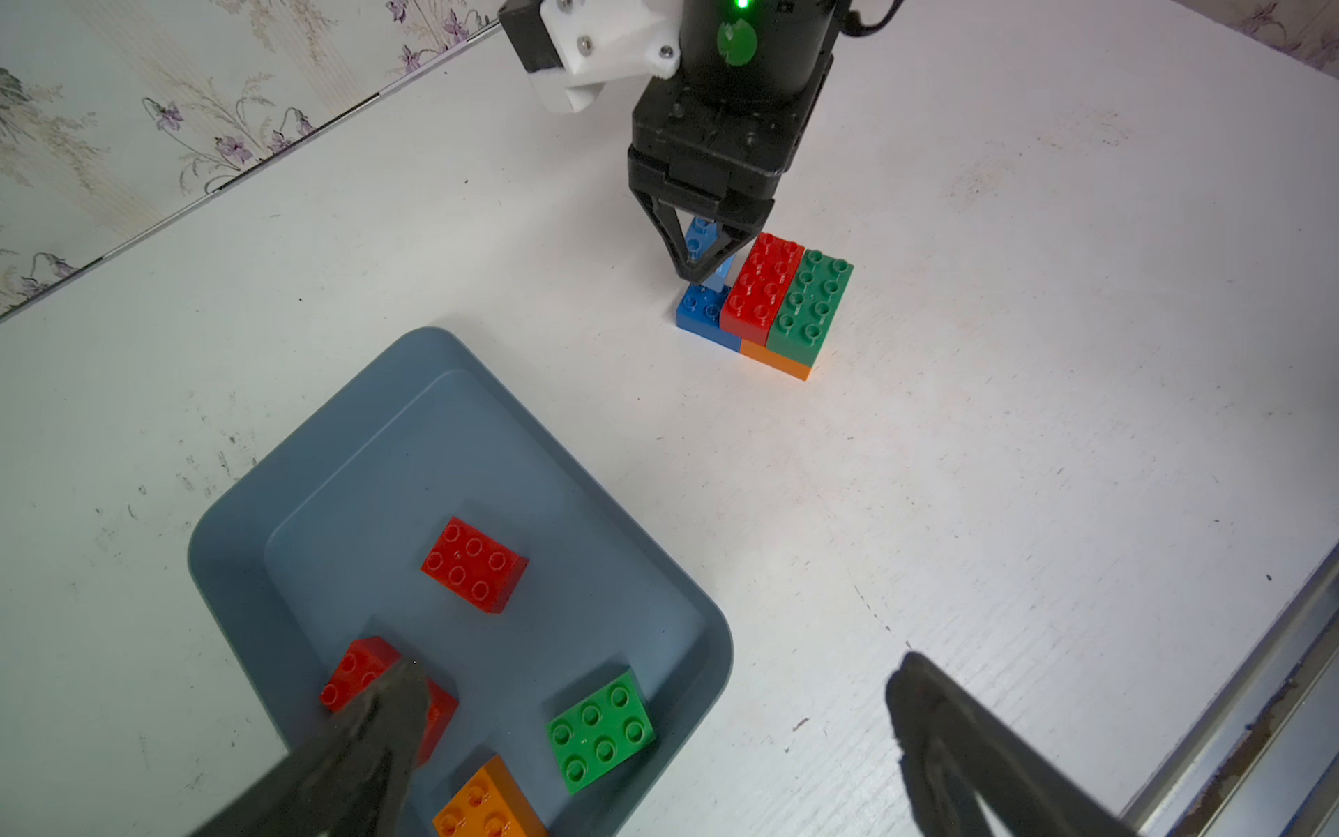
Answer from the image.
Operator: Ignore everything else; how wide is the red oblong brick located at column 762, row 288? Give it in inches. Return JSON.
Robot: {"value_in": 1.3}
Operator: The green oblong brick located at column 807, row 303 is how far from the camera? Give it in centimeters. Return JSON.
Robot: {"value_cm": 28.7}
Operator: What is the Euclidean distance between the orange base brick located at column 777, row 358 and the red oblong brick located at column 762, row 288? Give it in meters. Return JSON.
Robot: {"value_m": 0.043}
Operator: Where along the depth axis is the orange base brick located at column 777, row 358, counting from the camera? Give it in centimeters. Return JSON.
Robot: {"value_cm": 30.5}
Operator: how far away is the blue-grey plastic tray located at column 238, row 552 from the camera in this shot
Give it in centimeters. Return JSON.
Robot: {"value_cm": 28.7}
